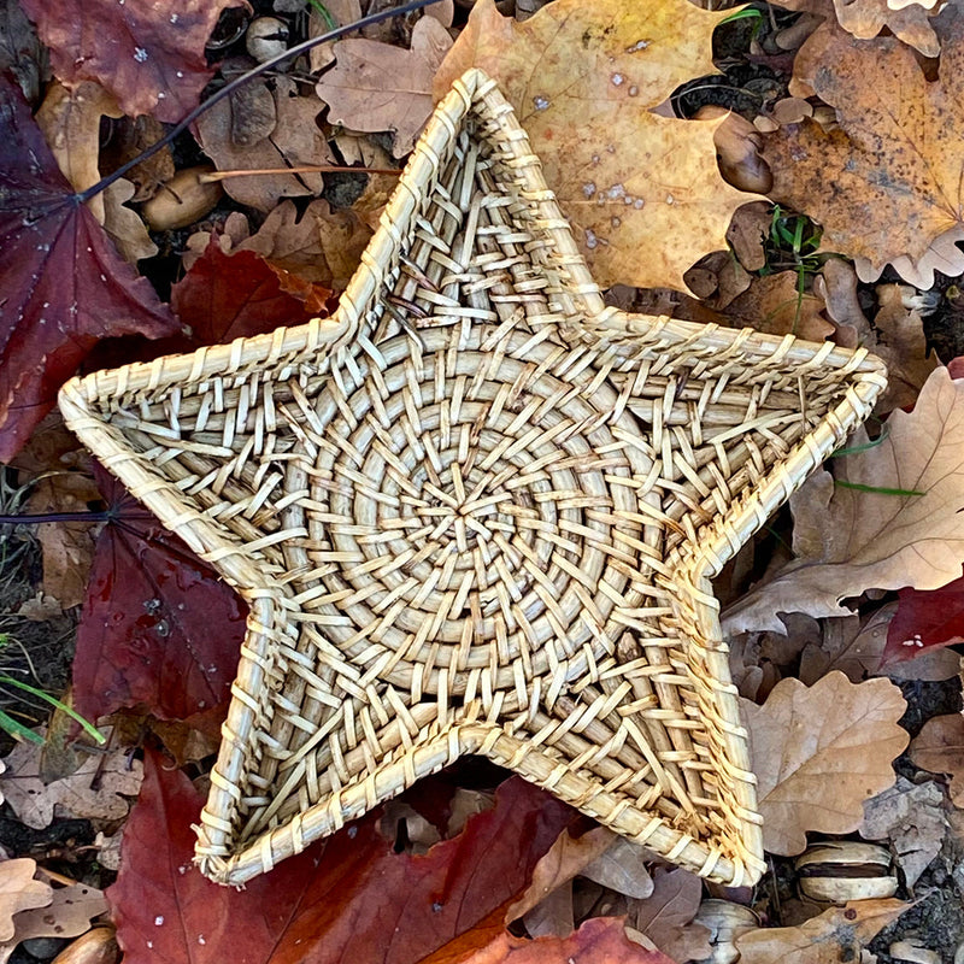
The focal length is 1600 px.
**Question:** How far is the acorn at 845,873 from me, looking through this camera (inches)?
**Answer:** 17.0in

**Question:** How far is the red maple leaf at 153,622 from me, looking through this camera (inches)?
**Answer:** 16.0in

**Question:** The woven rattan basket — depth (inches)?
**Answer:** 16.4in

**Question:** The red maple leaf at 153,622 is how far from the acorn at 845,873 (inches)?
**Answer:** 7.7in

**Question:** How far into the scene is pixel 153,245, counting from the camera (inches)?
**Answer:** 16.9in

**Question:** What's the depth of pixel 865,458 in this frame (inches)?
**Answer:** 17.0in

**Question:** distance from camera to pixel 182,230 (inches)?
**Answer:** 17.2in

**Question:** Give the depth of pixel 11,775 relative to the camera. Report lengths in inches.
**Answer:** 16.9in

